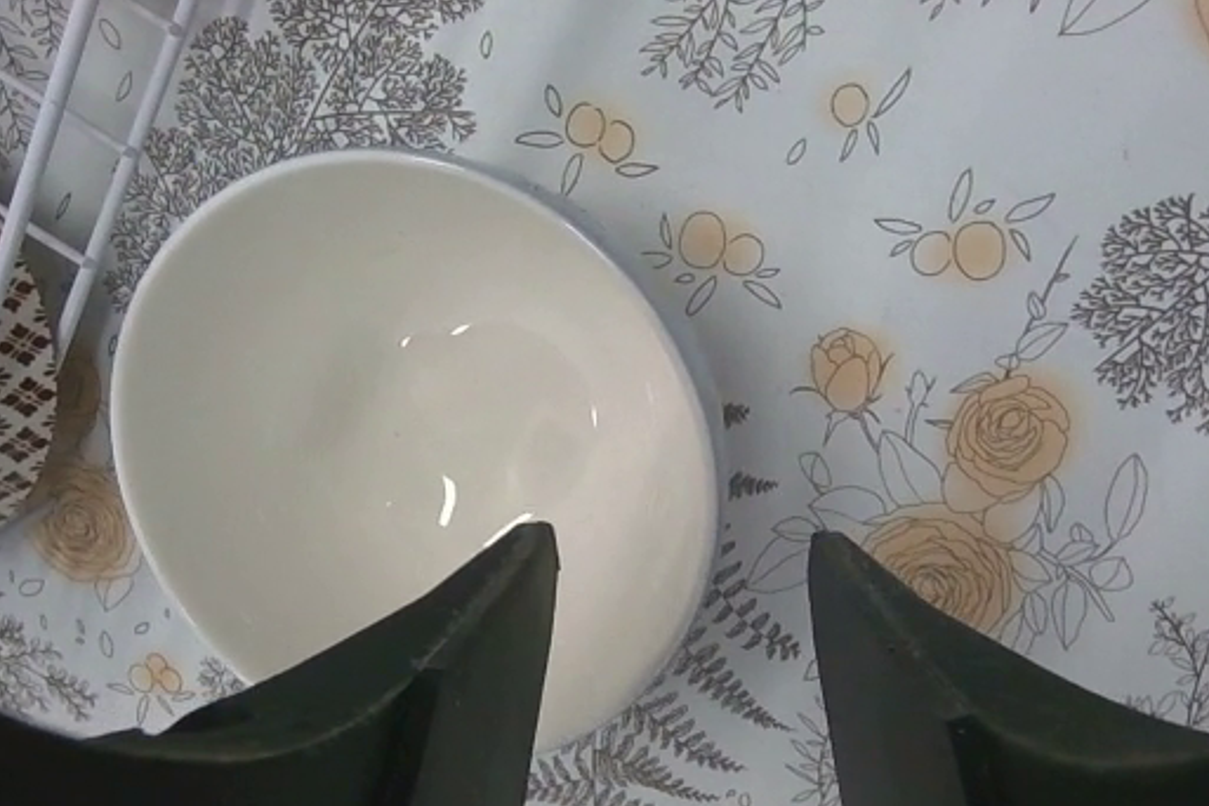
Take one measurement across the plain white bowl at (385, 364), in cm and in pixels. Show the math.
Actual span ≈ 11.5 cm
Opposite edges: (116, 366), (717, 506)
Span in the image = √((717 - 116)² + (506 - 366)²) = 617 px
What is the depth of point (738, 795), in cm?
25.0
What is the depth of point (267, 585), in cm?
19.6
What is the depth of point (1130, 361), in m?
0.20
